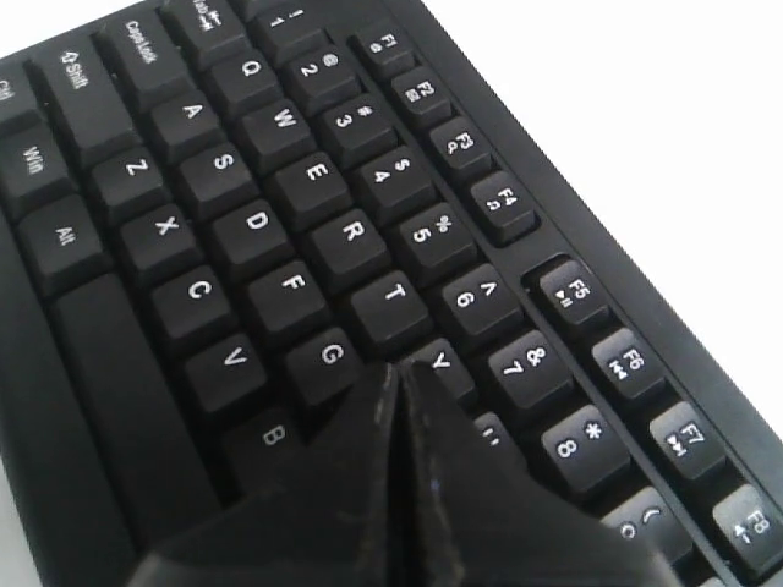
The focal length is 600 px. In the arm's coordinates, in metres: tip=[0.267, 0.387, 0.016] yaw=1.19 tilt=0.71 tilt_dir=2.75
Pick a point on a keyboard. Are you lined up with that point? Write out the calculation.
Keyboard: at (264, 198)
Going straight down, the gripper lands at: (397, 441)
Gap right in the image ≈ -0.033 m
Gap up in the image ≈ 0.058 m
Image right, in the arm's axes = (cos(yaw), sin(yaw)) = (cos(1.19), sin(1.19)) = (0.372, 0.928)
Image up, in the arm's axes = (-sin(yaw), cos(yaw)) = (-0.928, 0.372)
Move = gap right · image right + gap up · image up = -0.033 · (0.372, 0.928) + 0.058 · (-0.928, 0.372) = (-0.066, -0.009) m
New position = tip + move = (0.267, 0.387) + (-0.066, -0.009) = (0.201, 0.378) m
Length of the move = √((-0.066)² + (-0.009)²) = 0.067 m
Lined up (within 0.02 m)? 0.067 ≥ 0.02, so no
